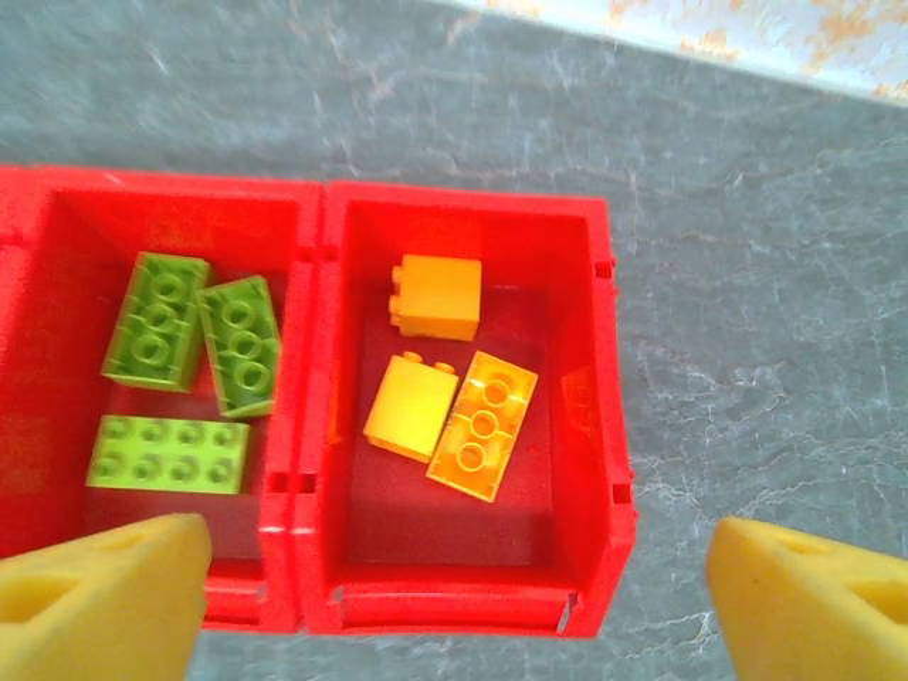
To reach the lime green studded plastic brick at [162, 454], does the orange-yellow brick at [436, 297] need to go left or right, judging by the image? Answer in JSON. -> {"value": "left"}
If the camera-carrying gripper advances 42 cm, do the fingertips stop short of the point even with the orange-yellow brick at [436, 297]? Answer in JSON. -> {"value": false}
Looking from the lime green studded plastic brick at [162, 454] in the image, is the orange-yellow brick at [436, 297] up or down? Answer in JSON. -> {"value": "up"}
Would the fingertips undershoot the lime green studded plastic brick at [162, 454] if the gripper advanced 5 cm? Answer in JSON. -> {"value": true}
